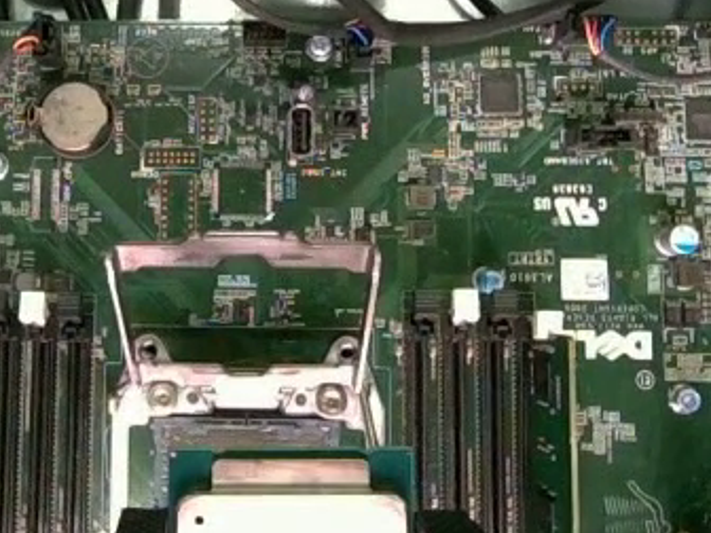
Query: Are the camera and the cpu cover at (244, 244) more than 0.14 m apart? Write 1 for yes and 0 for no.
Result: 1
